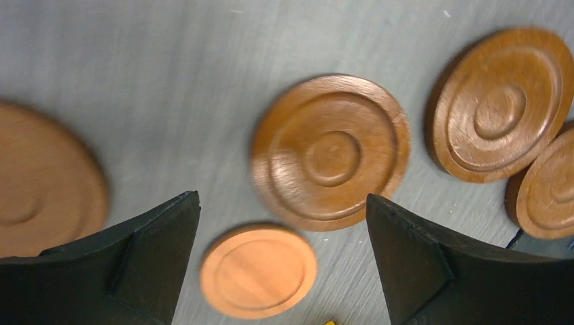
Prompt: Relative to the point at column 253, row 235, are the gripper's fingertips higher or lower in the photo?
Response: Higher

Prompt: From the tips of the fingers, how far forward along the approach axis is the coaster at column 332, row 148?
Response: 51 mm

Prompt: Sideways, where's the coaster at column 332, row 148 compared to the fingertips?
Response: Right by 32 mm

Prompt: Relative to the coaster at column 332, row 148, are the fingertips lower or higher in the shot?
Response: Lower

